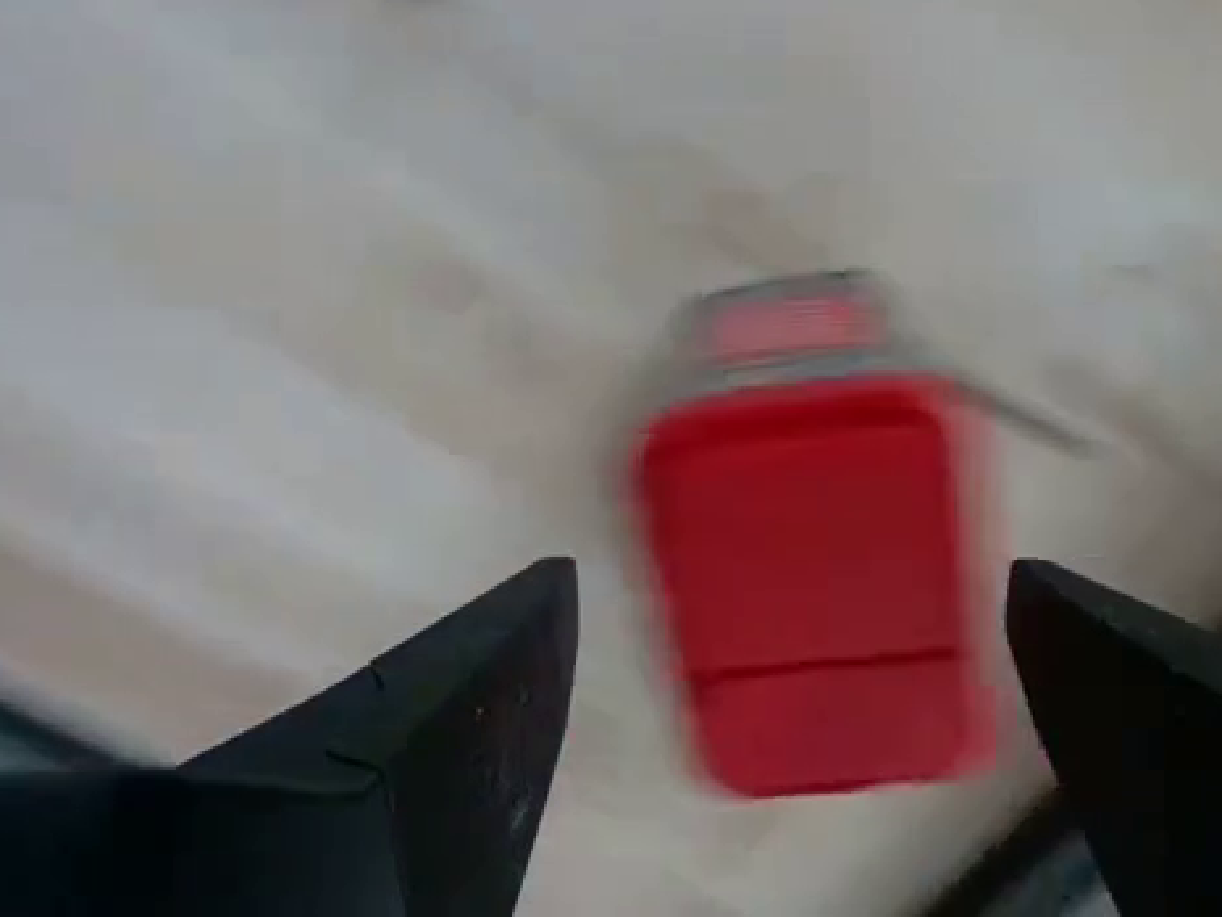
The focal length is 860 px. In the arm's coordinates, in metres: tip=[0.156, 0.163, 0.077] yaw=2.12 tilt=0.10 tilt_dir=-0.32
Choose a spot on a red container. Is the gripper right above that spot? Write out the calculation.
Red container: at (821, 576)
Going straight down, the gripper lands at: (800, 557)
Gap right in the picture ≈ 0.003 m
Gap up in the picture ≈ -0.003 m
Picture right, in the arm's axes = (cos(yaw), sin(yaw)) = (cos(2.12), sin(2.12)) = (-0.522, 0.853)
Picture up, in the arm's axes = (-sin(yaw), cos(yaw)) = (-0.853, -0.522)
Move = gap right × picture right + gap up × picture up = 0.003 × (-0.522, 0.853) + (-0.003) × (-0.853, -0.522) = (0.001, 0.004) m
New position = tip + move = (0.156, 0.163) + (0.001, 0.004) = (0.157, 0.167) m
Length of the move = √(0.001² + 0.004²) = 0.004 m
Lined up (within 0.02 m)? 0.004 < 0.02, so yes
